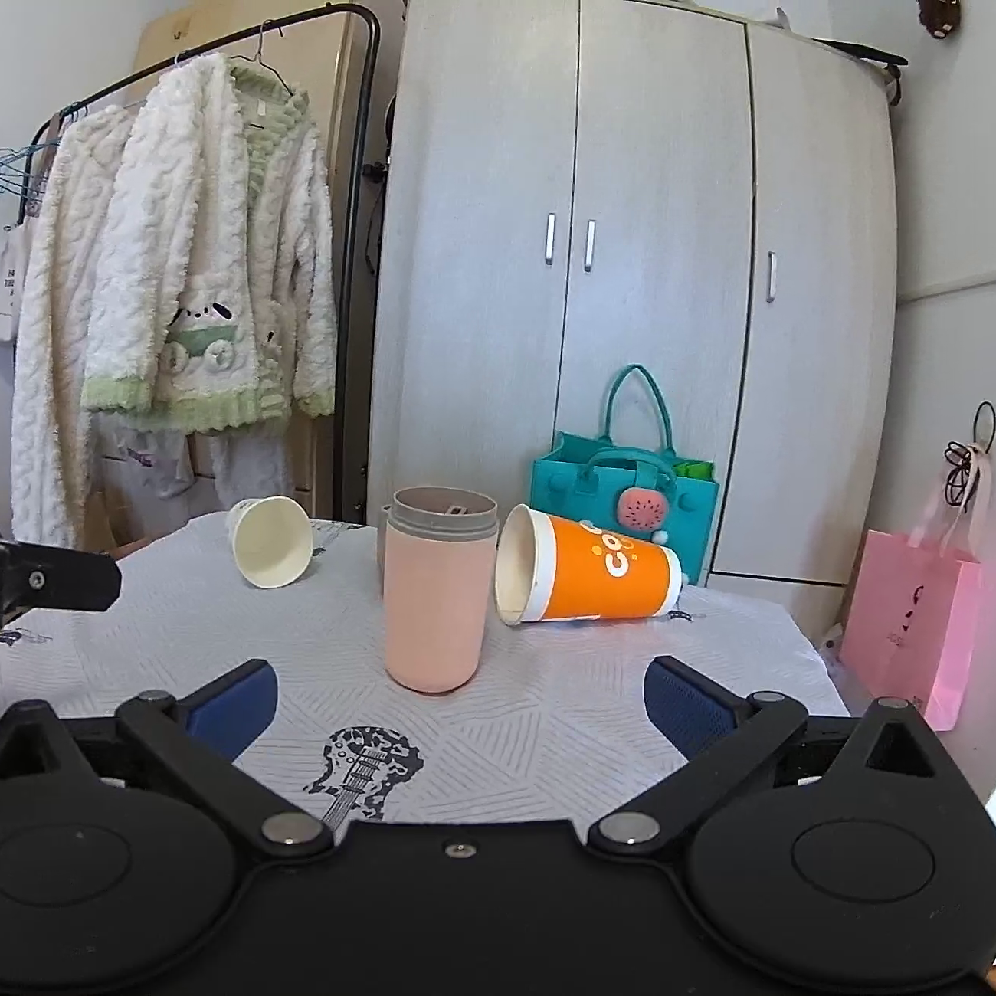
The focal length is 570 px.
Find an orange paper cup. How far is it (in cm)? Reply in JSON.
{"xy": [559, 568], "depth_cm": 39.0}
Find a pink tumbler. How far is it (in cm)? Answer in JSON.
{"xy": [440, 544], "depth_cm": 28.9}
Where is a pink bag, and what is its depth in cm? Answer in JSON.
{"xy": [909, 637], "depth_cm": 67.0}
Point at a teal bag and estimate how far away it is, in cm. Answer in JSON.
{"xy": [581, 482], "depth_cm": 85.1}
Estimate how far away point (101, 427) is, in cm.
131.2
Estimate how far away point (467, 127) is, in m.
0.873
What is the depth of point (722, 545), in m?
1.045
